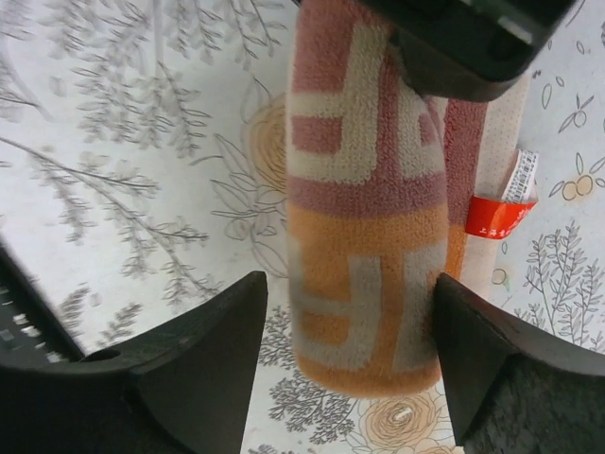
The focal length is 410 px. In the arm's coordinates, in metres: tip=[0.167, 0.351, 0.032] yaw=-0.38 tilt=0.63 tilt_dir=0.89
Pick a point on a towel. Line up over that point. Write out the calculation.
Towel: at (383, 155)
Going straight down, the gripper lands at: (347, 279)
Error right in the picture ≈ 0.005 m
Error up in the picture ≈ 0.047 m
Picture right, in the arm's axes = (cos(yaw), sin(yaw)) = (cos(-0.38), sin(-0.38)) = (0.929, -0.371)
Picture up, in the arm's axes = (-sin(yaw), cos(yaw)) = (0.371, 0.929)
Move = error right × picture right + error up × picture up = 0.005 × (0.929, -0.371) + 0.047 × (0.371, 0.929) = (0.022, 0.042) m
Target = tip + move = (0.167, 0.351) + (0.022, 0.042) = (0.189, 0.393) m
Length of the move = √(0.022² + 0.042²) = 0.047 m
Already lined up (within 0.02 m)? 0.047 ≥ 0.02, so no
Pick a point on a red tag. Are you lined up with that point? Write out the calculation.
Red tag: at (494, 217)
Going straight down, the gripper lands at: (347, 279)
Error right in the picture ≈ 0.060 m
Error up in the picture ≈ 0.019 m
Picture right, in the arm's axes = (cos(yaw), sin(yaw)) = (cos(-0.38), sin(-0.38)) = (0.929, -0.371)
Picture up, in the arm's axes = (-sin(yaw), cos(yaw)) = (0.371, 0.929)
Move = error right × picture right + error up × picture up = 0.060 × (0.929, -0.371) + 0.019 × (0.371, 0.929) = (0.063, -0.005) m
Target = tip + move = (0.167, 0.351) + (0.063, -0.005) = (0.230, 0.346) m
Length of the move = √(0.063² + (-0.005)²) = 0.063 m
Lined up (within 0.02 m)? 0.063 ≥ 0.02, so no
